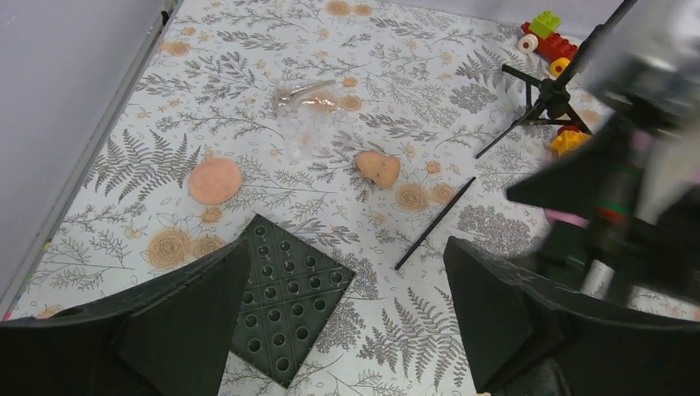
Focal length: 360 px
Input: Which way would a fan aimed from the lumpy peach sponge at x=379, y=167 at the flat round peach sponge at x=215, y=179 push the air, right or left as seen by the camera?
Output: left
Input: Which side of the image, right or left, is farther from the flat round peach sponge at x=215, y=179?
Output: right
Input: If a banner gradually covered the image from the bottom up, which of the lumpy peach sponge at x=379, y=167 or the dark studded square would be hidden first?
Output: the dark studded square
